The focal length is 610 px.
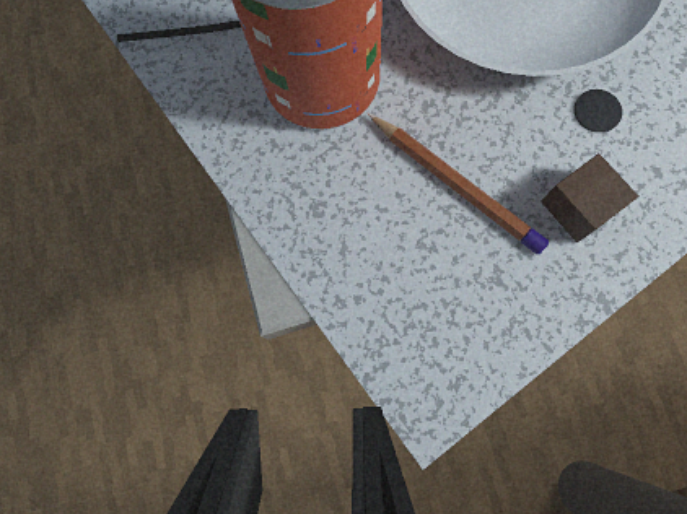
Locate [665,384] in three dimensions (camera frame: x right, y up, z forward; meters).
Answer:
(0.574, -0.226, 1.111)

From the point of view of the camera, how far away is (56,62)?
1298mm

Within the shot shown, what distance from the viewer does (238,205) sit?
12.98 inches

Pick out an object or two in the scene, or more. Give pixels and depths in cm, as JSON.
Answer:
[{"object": "coin", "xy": [598, 111], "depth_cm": 32.9}, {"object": "cube", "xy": [588, 197], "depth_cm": 29.3}, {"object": "pencil", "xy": [463, 186], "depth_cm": 31.7}]

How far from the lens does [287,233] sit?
32.5cm

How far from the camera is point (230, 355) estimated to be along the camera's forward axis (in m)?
1.158

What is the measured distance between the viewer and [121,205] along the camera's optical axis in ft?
4.022

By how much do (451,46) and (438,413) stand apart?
186 mm

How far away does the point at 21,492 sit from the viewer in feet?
3.701

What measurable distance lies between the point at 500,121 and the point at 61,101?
1.199 meters

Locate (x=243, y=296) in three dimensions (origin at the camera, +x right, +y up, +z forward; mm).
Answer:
(-192, -74, 1178)

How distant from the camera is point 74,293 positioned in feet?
3.920

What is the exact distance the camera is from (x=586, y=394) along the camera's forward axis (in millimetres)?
1114
